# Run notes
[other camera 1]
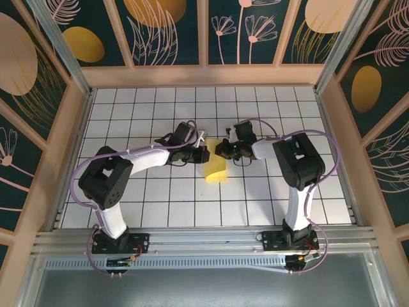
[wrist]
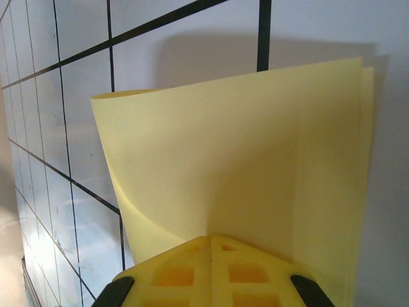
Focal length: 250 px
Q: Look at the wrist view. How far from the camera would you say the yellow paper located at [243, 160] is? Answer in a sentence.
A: The distance between the lens and the yellow paper located at [243, 160] is 7.5cm.
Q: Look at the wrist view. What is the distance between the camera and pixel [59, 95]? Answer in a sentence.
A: Pixel [59, 95] is at a depth of 22.2cm.
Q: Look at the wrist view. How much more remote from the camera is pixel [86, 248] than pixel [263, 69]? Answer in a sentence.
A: Measured from the camera, pixel [86, 248] sits behind pixel [263, 69] by 14.5cm.
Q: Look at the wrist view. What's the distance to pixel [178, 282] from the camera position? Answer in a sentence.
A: The image puts pixel [178, 282] at a depth of 7.1cm.
